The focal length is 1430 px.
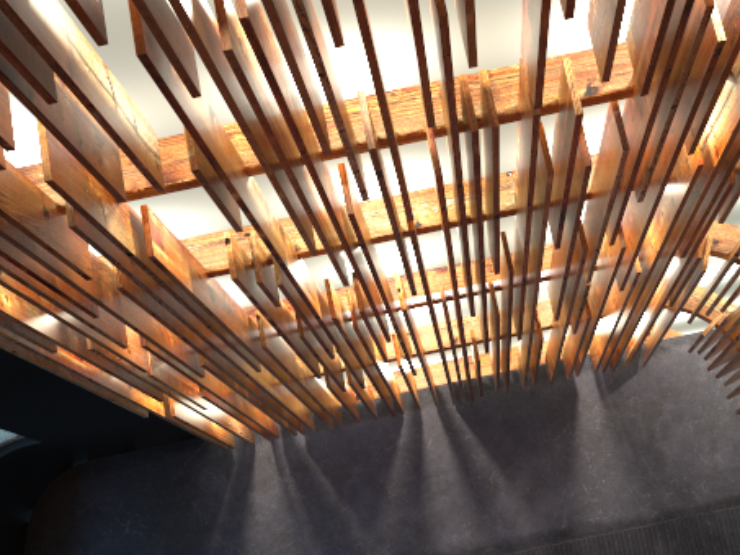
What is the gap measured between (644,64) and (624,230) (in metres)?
2.81

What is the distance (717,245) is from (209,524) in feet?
16.4

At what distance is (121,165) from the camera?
5.18 metres

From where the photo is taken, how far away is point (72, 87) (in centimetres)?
367

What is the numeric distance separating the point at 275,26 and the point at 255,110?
57 centimetres

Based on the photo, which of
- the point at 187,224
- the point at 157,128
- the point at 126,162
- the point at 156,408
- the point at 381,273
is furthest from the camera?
the point at 156,408

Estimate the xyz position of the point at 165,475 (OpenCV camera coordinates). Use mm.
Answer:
(-1583, 1532, 11319)

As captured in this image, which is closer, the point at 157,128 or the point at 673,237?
the point at 157,128

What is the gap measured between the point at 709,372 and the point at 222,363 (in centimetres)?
475

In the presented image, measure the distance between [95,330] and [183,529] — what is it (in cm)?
514

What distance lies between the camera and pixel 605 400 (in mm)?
11140

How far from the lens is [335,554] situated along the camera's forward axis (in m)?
11.1

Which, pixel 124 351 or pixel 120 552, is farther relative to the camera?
pixel 120 552

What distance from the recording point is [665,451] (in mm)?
11020

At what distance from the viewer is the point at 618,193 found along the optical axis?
605 centimetres

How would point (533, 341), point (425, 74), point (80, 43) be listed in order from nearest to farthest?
point (80, 43)
point (425, 74)
point (533, 341)

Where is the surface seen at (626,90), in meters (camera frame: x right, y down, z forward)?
(0.92, -0.67, 5.08)

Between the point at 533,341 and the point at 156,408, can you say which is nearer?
the point at 156,408

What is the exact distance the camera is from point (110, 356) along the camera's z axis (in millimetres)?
7080

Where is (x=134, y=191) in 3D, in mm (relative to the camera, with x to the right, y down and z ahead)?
(-844, -311, 5160)

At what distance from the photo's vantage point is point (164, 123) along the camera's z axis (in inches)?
232

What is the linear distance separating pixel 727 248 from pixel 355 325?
85.4 inches

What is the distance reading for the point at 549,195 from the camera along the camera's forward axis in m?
5.61
